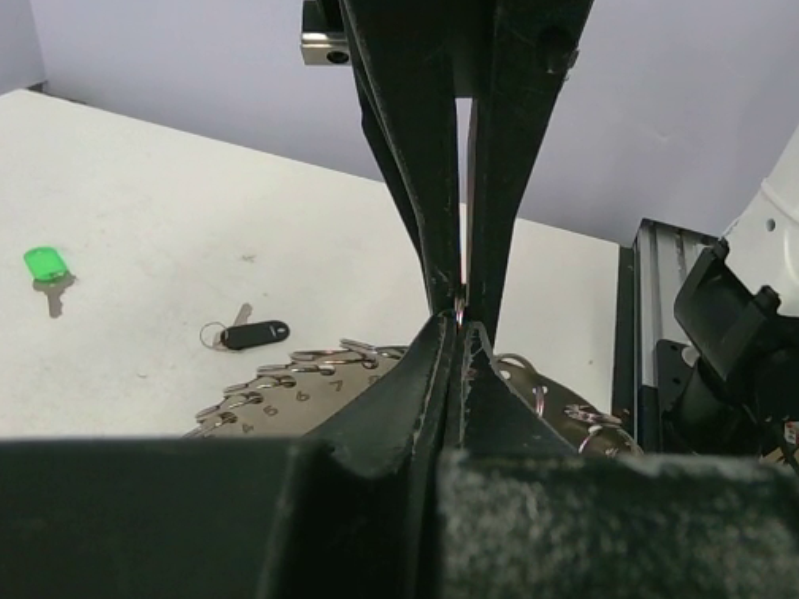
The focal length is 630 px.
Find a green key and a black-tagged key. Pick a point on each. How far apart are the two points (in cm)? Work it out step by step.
Green key: pixel (46, 265), depth ≈ 47.1 cm
Black-tagged key: pixel (240, 336), depth ≈ 44.6 cm
Difference across the image ≈ 16.7 cm
Depth difference = 47.1 − 44.6 = 2.5 cm
Straight-line distance = √(difference across the image² + depth difference²) = √(16.7² + 2.5²) = 16.9 cm
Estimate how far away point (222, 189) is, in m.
0.605
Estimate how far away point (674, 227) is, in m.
0.689
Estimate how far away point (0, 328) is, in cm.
41.8
